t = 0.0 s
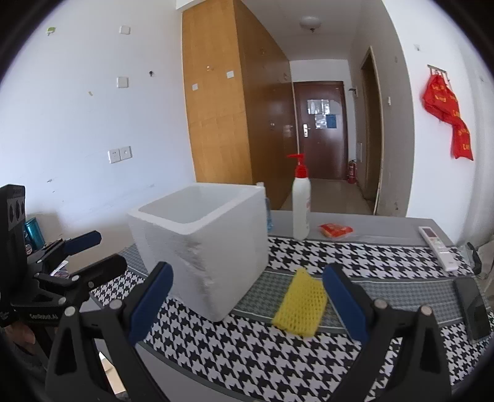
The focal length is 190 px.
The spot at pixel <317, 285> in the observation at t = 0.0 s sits 281 mm from the camera.
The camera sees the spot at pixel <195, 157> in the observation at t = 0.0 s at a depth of 1684 mm.
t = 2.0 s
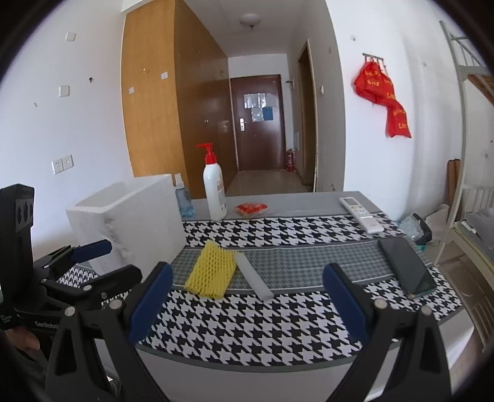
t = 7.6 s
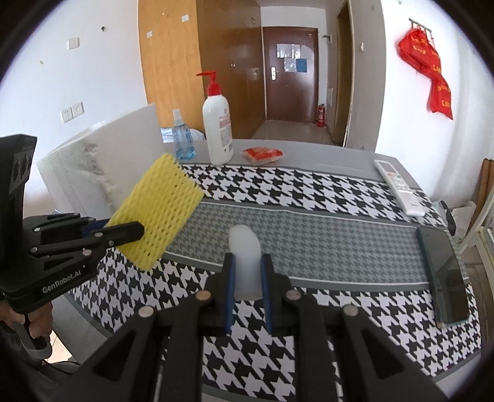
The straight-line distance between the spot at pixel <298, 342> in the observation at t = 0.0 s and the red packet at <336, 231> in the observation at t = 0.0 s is 282 mm.
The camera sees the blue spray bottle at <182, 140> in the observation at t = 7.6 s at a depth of 407 mm.
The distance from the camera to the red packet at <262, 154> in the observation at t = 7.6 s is 367 mm.
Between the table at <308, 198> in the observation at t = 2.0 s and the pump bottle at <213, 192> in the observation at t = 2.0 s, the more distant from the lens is the table.
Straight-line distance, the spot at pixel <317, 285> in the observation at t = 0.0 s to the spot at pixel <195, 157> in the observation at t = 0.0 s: 1643 mm.
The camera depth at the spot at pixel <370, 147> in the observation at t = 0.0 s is 2141 mm.
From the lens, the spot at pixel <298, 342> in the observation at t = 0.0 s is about 203 mm away.
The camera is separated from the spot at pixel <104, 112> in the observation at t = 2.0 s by 1061 mm.
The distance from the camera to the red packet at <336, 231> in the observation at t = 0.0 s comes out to 411 mm.
